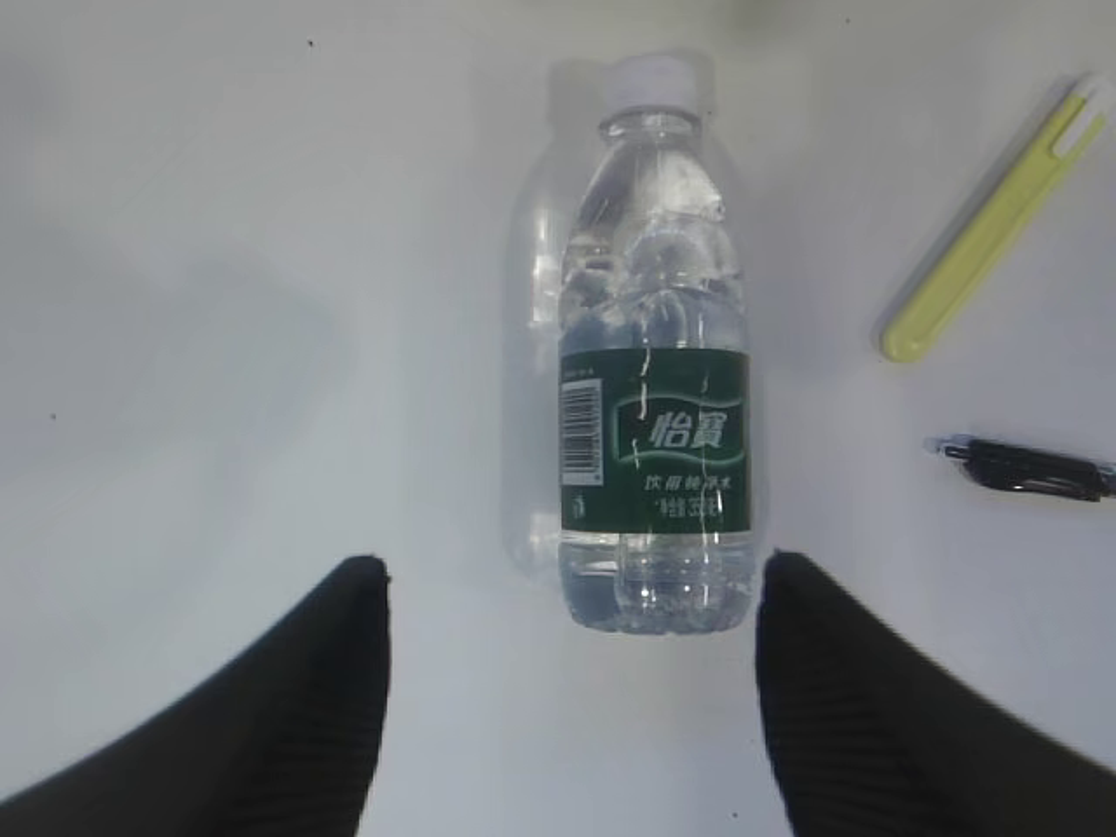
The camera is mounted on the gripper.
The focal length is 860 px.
how long is the cap near (646, 79) actually, not in the image
[a] 0.041 meters [b] 0.029 meters
Answer: [b]
What does the cap near (646, 79) measure across?
Answer: 0.017 meters
For this image, determine the depth of the cap near (646, 79).
[a] 0.747 meters [b] 0.271 meters [c] 0.163 meters [d] 0.450 meters
Answer: [b]
